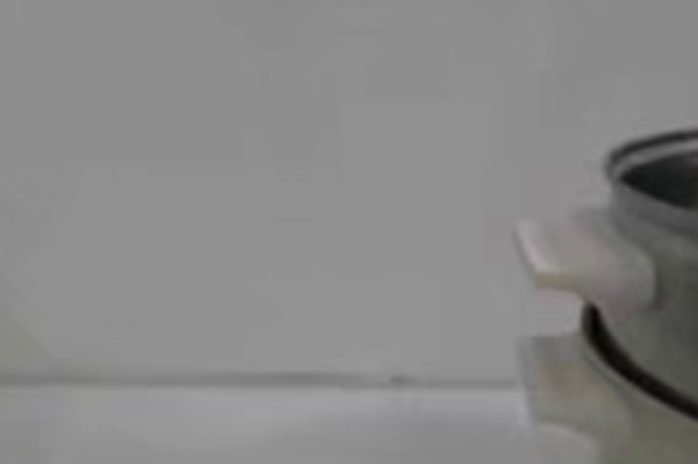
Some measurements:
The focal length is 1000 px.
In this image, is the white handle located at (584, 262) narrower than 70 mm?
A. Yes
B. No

A

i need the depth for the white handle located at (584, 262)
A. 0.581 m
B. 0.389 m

B

